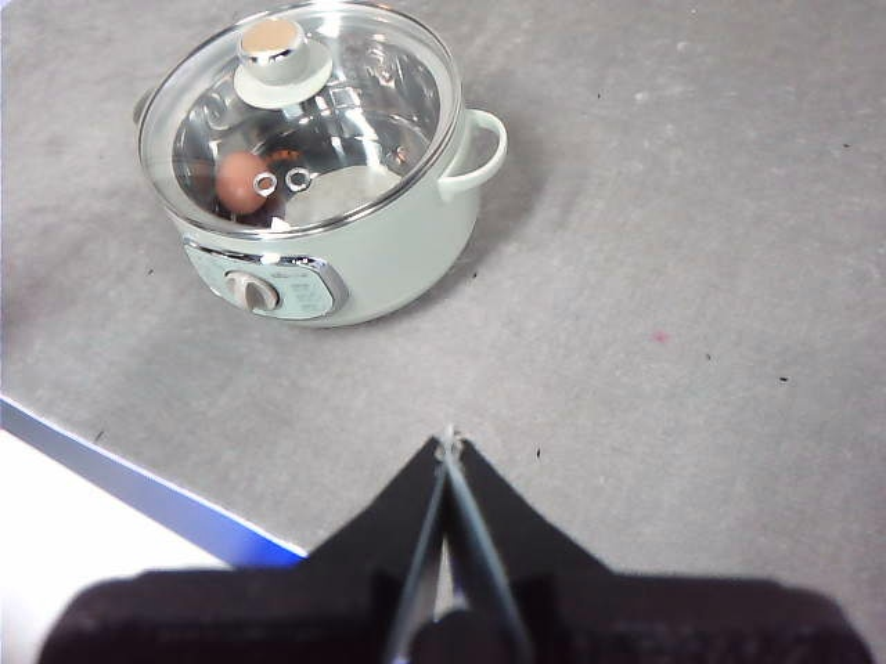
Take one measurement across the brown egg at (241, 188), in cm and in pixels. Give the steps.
True size ≈ 5.0 cm
Endpoints: (241, 152), (241, 213)
Size in pixels = 213 − 152 = 61 px
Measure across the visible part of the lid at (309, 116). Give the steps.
True size ≈ 23.5 cm
Endpoints: (141, 161), (457, 77)
Size in pixels = √((457 − 141)² + (161 − 77)²) = 327 px
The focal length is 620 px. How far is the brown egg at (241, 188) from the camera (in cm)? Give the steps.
Distance from the camera = focal length × true size / size in pixels = 620 × 5.0 / 61 = 50.8 cm
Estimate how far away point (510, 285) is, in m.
0.52
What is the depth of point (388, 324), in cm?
51.4
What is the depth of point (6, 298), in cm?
57.2
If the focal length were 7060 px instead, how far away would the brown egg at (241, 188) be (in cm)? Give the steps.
Distance from the camera = focal length × true size / size in pixels = 7060 × 5.0 / 61 = 578.7 cm
